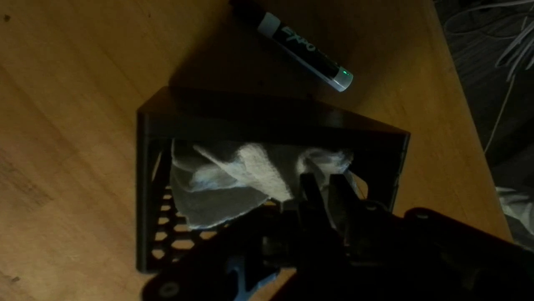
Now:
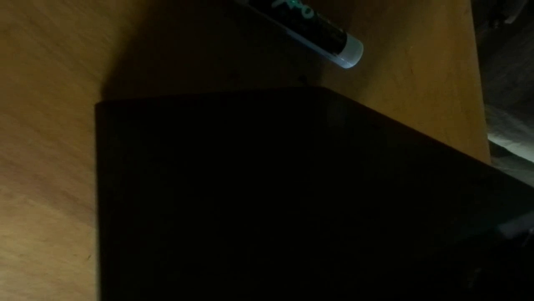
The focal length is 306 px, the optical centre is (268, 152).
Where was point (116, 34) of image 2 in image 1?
[194, 46]
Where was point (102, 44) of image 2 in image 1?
[185, 50]
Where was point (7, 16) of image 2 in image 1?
[144, 29]
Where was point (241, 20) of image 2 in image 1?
[269, 49]
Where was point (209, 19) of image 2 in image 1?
[249, 45]
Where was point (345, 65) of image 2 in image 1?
[339, 88]
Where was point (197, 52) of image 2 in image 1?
[238, 64]
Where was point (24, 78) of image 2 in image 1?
[142, 61]
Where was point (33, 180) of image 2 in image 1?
[128, 123]
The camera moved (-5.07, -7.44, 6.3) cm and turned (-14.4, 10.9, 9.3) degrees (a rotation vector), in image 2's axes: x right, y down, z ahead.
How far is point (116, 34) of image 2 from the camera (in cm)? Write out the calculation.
Match in image 1: (194, 46)
Lens distortion: small
Corrected for the turn = (194, 46) rotated by (14.4, -10.9, -9.3) degrees = (86, -41)
Disparity in y = -41 - 34 = -75 px
Pixels from centre = -41 - 152 = -193 px
Depth = (focal length · move down - pixels from centre · move ahead) / disparity = (306 · (-7.44) - (-193) · 6.3) / (-75) = (-2276.64 - (-1215.9)) / (-75) = -1060.74 / (-75) = 14.1 cm
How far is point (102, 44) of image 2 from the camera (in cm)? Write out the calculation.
Match in image 1: (185, 50)
Lens distortion: small
Corrected for the turn = (185, 50) rotated by (14.4, -10.9, -9.3) degrees = (76, -35)
Disparity in y = -35 - 44 = -79 px
Pixels from centre = -35 - 152 = -187 px
Depth = (focal length · move down - pixels from centre · move ahead) / disparity = (306 · (-7.44) - (-187) · 6.3) / (-79) = (-2276.64 - (-1178.1)) / (-79) = -1098.54 / (-79) = 13.9 cm
